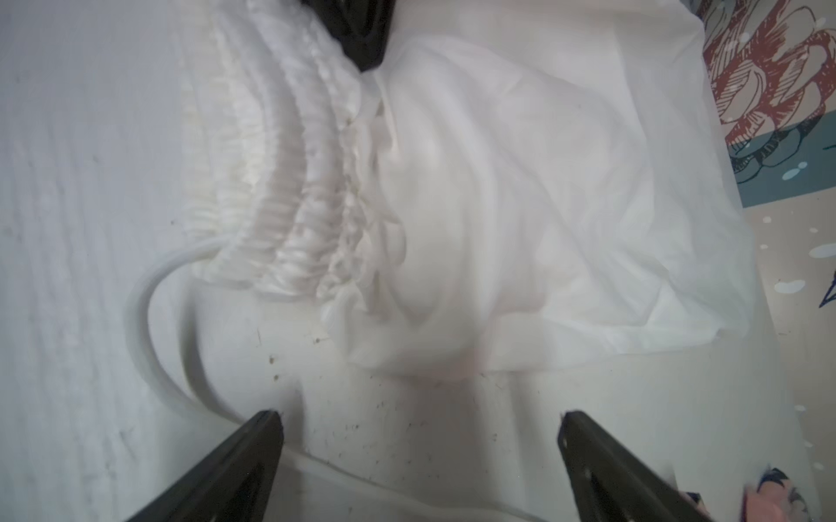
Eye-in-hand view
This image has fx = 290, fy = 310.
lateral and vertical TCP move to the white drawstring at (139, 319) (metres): 0.09 left / 0.03 up
